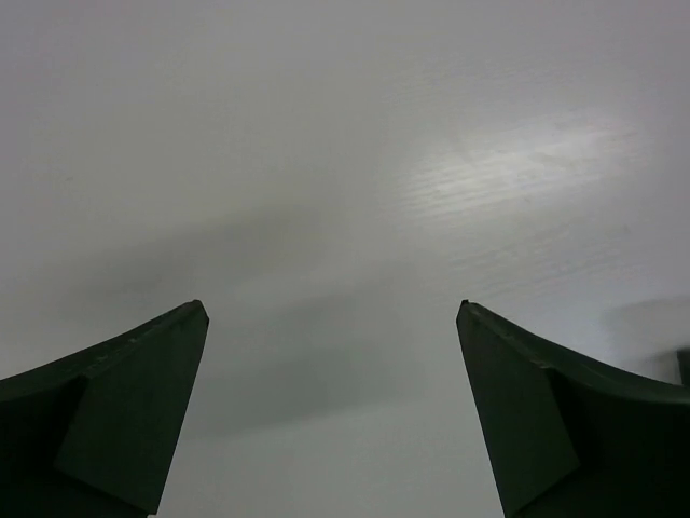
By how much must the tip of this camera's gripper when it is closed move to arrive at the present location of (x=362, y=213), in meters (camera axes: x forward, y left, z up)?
(0.100, -0.015, 0.046)

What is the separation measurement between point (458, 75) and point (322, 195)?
0.341ft

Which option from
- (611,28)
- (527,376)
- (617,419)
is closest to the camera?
(617,419)

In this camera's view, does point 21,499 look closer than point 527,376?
Yes

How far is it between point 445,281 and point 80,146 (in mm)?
232

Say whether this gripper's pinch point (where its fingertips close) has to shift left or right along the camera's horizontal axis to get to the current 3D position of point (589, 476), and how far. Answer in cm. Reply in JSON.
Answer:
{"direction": "right", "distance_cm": 4.8}

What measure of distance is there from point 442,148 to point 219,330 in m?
0.172

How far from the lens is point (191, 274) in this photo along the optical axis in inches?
10.05

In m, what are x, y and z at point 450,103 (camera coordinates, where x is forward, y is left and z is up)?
(0.242, -0.058, 0.090)

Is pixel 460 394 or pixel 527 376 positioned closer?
pixel 527 376

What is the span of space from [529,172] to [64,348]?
0.303m

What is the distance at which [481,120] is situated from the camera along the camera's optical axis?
0.243 meters

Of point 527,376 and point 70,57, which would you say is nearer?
point 527,376

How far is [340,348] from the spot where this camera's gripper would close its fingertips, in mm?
114

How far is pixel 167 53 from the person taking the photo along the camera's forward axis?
0.242 metres

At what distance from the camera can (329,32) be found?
23.9cm

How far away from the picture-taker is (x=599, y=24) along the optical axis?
0.236 m

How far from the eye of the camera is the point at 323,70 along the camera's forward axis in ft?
0.793

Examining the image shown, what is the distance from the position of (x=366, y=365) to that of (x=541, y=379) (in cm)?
17.9

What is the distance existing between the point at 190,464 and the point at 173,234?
0.481 ft

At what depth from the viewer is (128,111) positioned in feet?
0.808

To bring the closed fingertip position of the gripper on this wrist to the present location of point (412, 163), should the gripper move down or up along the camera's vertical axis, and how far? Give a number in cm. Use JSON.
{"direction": "up", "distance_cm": 7.4}

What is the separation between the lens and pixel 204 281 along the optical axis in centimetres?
25.5

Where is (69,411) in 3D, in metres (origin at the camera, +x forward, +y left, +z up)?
(0.078, 0.052, -0.028)

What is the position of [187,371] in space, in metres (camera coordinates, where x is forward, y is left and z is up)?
(0.134, 0.051, -0.036)

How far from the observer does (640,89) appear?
239mm

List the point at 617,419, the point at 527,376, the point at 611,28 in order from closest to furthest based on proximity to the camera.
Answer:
the point at 617,419
the point at 527,376
the point at 611,28
